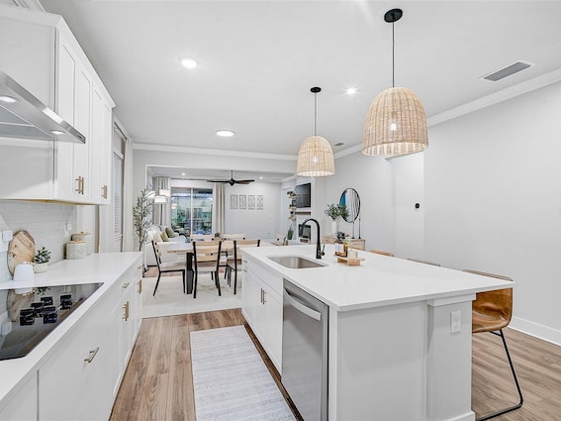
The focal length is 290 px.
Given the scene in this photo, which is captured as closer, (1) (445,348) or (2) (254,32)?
(1) (445,348)

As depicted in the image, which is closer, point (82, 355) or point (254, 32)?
point (82, 355)

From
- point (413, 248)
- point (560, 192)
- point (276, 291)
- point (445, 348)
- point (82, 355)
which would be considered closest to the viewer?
point (82, 355)

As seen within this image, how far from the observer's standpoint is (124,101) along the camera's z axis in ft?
12.1

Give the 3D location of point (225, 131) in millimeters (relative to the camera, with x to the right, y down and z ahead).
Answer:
(-950, -1354, 4913)

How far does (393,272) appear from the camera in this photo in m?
2.12

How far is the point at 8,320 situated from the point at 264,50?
2462mm

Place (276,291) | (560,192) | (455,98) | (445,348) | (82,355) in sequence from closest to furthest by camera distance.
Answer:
(82,355), (445,348), (276,291), (560,192), (455,98)

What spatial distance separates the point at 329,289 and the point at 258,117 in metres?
3.27

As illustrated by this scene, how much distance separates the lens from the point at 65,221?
2.59m

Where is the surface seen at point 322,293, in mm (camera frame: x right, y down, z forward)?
(224, 448, 1556)

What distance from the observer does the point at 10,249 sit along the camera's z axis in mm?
1777

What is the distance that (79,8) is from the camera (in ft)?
6.51

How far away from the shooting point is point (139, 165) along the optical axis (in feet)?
19.4

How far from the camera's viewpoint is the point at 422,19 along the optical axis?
2099mm

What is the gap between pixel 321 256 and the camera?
273cm

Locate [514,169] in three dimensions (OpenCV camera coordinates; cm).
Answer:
(264, -46, 328)

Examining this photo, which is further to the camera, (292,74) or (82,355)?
(292,74)

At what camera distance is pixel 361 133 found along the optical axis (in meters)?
5.10

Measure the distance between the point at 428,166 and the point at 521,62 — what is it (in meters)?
1.74

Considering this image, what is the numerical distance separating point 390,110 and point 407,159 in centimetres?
323

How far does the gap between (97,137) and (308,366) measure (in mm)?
2424

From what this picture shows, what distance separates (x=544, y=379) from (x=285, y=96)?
11.9ft
